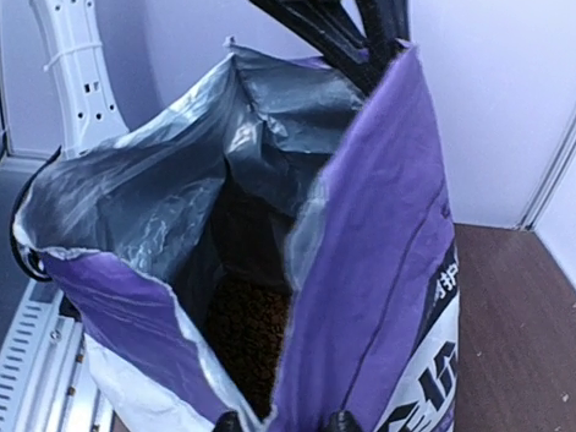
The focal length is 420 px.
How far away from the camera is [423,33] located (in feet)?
1.798

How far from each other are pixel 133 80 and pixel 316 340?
562 millimetres

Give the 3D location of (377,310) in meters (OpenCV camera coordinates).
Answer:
(0.025, 0.027, 0.114)

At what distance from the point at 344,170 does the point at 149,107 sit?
548 mm

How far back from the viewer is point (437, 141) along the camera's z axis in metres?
0.135

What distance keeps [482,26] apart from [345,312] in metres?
0.607

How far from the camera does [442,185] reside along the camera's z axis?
5.42 inches

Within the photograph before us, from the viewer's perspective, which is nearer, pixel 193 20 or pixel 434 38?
pixel 193 20

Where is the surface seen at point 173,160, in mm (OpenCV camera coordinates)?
(-48, -23, 167)

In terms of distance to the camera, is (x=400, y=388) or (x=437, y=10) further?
(x=437, y=10)

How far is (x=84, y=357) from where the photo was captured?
358 mm

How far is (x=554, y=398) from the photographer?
41.8cm

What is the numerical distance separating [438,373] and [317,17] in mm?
152

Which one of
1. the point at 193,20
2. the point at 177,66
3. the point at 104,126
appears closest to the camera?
the point at 104,126

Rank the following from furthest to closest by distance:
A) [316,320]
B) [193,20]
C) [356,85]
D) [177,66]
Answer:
1. [177,66]
2. [193,20]
3. [356,85]
4. [316,320]

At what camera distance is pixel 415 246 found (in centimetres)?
12.8

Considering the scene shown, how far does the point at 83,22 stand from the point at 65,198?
306 millimetres

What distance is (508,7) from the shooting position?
522 mm

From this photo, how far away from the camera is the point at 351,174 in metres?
0.105

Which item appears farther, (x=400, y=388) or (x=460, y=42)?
(x=460, y=42)

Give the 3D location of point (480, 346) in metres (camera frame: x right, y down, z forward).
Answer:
(0.244, 0.167, 0.473)

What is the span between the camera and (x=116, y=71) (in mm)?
541

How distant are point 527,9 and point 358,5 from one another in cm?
57.7
